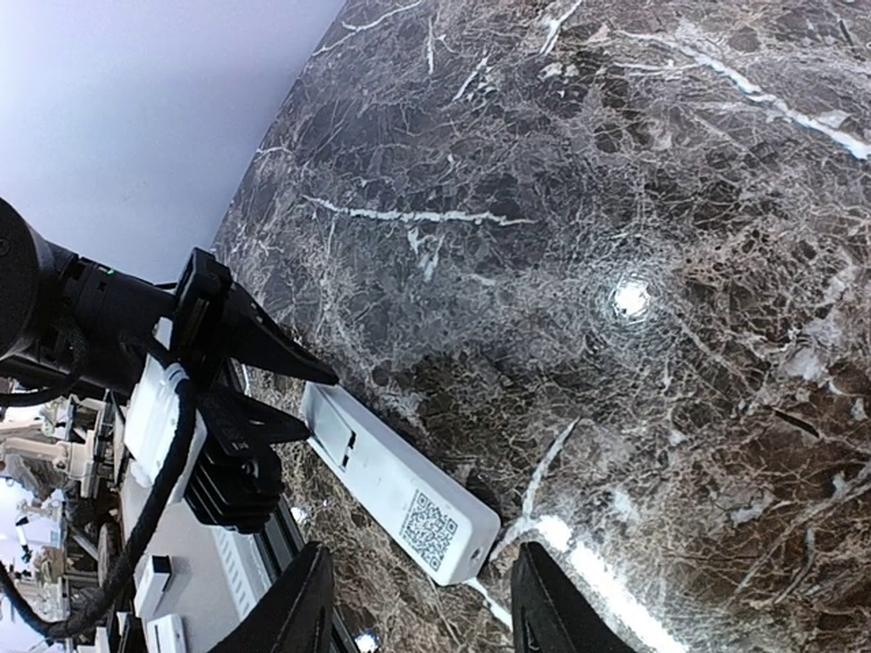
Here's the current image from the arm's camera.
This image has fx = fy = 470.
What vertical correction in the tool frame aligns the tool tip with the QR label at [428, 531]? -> 6.9 centimetres down
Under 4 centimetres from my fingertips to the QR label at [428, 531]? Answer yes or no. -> no
